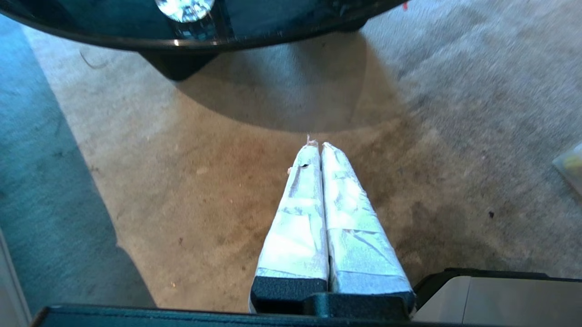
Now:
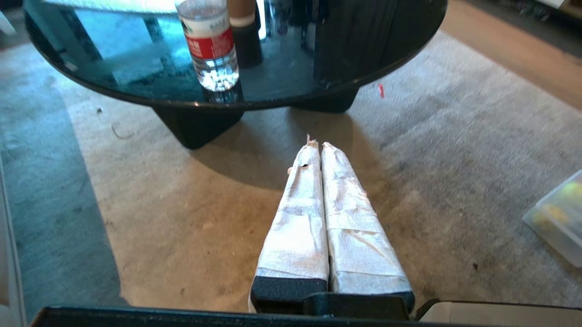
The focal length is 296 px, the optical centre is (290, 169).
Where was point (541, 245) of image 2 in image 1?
[568, 191]
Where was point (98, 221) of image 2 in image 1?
[83, 167]
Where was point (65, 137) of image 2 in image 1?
[28, 66]
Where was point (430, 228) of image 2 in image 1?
[447, 172]
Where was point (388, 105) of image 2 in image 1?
[412, 20]
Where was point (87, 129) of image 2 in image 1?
[52, 56]
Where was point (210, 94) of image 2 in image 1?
[177, 25]
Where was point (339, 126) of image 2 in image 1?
[351, 51]
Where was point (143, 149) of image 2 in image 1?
[121, 81]
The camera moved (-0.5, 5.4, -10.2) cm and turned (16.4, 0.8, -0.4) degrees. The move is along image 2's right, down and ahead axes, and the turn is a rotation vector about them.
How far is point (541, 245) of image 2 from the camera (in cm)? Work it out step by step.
Match in image 1: (568, 191)
Lens distortion: small
Without the rotation = (568, 191) rotated by (-16.4, -0.8, 0.4) degrees = (578, 282)
Disparity in x = 578 - 541 = 37 px
Pixels from centre = 578 - 290 = 288 px
Depth = (focal length × move right - pixels from centre × move ahead) / disparity = (296 × (-0.5) - 288 × (-10.2)) / 37 = (-148 - (-2937.6)) / 37 = 2789.6 / 37 = 75.4 cm
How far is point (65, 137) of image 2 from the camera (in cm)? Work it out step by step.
Match in image 1: (28, 66)
Lens distortion: small
Without the rotation = (28, 66) rotated by (-16.4, -0.8, 0.4) degrees = (36, 152)
Disparity in x = 36 - 65 = -29 px
Pixels from centre = 36 - 290 = -254 px
Depth = (focal length × move right - pixels from centre × move ahead) / disparity = (296 × (-0.5) - (-254) × (-10.2)) / (-29) = (-148 - 2590.8) / (-29) = -2738.8 / (-29) = 94.4 cm
